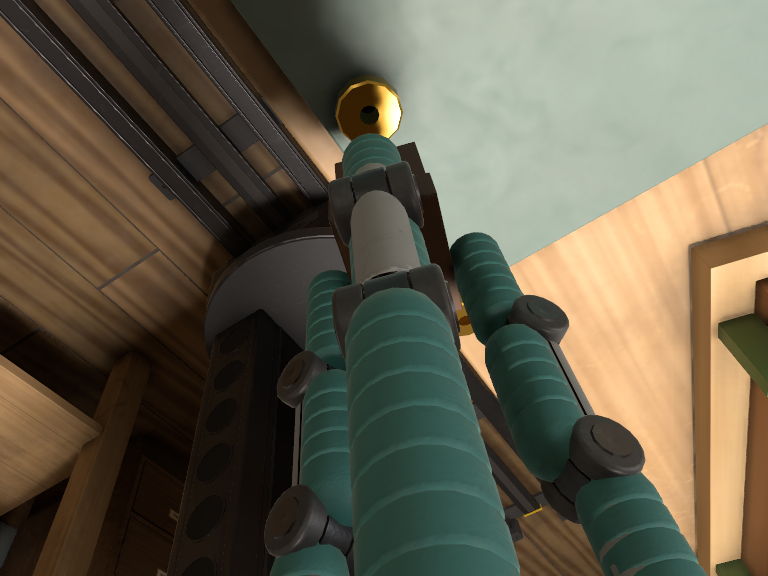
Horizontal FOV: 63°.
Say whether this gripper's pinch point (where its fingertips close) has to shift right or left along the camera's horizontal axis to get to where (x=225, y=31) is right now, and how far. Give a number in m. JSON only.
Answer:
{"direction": "left", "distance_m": 0.073}

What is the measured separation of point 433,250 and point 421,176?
0.02 m

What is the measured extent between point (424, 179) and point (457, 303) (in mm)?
40

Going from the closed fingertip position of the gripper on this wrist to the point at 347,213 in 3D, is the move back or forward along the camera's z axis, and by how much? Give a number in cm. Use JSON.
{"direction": "back", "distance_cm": 4.7}

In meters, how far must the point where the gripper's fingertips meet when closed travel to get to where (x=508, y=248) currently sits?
0.18

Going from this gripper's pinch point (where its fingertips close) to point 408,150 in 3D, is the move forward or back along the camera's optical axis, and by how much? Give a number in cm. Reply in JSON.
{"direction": "forward", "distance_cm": 4.3}

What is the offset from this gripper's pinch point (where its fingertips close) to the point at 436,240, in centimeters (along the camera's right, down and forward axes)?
(1.1, -0.6, 0.0)

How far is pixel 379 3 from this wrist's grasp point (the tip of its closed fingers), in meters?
0.14

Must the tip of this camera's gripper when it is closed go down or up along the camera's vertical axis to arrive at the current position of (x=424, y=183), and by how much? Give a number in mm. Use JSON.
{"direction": "up", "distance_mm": 21}

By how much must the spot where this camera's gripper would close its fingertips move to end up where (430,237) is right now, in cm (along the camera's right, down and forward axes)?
(0.9, -0.6, -0.1)

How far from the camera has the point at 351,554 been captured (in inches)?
5.05

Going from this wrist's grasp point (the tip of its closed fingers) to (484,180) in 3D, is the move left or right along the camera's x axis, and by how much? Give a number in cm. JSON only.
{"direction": "right", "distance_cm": 4.7}

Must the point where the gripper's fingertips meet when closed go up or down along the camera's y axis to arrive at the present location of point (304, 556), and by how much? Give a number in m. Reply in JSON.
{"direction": "down", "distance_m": 0.060}

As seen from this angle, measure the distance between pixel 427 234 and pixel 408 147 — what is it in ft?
0.19

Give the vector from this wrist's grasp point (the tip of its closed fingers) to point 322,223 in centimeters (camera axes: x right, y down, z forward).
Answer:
(-11.2, -10.6, 92.6)

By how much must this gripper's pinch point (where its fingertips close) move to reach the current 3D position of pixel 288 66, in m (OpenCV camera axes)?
(-0.046, -0.090, 0.099)

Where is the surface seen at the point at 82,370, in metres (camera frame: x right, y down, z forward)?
(-0.697, 0.191, 1.447)

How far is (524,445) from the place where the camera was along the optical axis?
0.13m

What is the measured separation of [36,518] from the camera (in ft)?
5.15

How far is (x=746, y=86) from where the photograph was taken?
0.984ft
